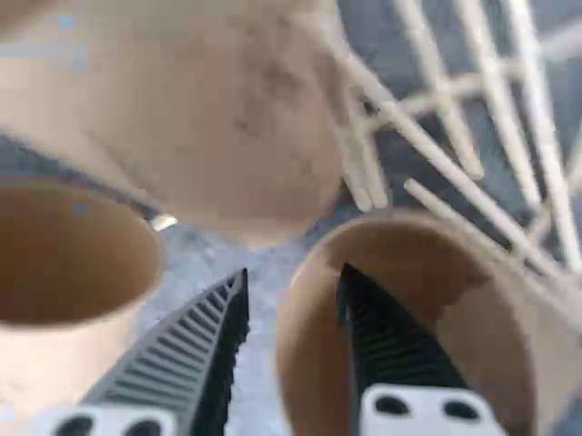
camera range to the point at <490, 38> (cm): 14
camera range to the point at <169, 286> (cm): 19
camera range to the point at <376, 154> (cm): 16
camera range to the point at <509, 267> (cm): 16
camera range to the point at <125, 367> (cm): 9
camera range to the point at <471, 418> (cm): 7
